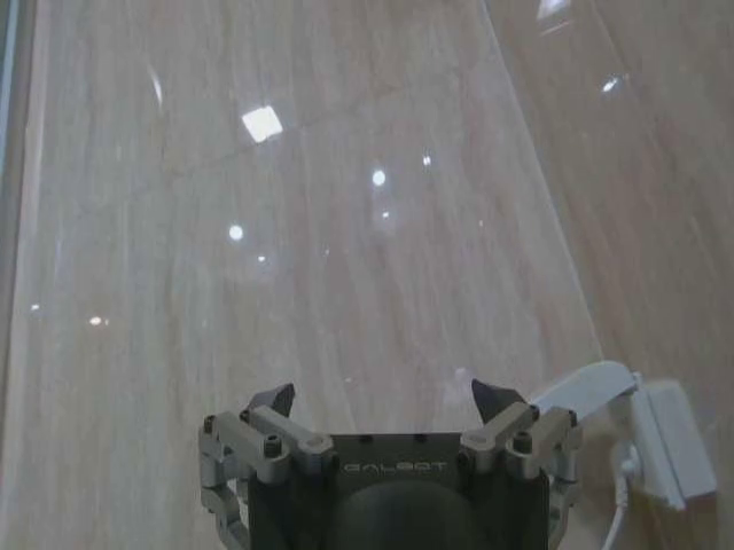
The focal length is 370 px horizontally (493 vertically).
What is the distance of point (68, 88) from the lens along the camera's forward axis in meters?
0.816

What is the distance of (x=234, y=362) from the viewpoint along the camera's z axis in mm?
581

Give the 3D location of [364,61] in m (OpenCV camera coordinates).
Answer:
(-0.014, -0.336, 0.728)

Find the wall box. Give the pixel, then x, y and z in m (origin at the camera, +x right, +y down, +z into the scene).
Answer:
[665, 441], at (0.276, 0.108, 0.341)

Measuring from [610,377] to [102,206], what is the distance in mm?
881

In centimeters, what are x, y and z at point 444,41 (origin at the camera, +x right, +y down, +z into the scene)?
(14.3, -35.8, 71.1)

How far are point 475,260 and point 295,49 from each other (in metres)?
0.500

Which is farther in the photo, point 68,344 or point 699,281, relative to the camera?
point 68,344

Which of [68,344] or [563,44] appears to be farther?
[68,344]

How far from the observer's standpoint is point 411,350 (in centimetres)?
54.1

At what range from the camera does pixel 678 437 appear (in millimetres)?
336

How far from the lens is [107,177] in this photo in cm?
74.6

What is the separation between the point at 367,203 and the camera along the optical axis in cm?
63.5

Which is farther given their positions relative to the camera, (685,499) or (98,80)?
(98,80)

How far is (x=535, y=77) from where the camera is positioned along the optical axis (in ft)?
1.826

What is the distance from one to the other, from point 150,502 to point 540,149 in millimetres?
715

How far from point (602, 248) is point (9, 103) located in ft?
3.857

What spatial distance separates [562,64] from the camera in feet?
1.545
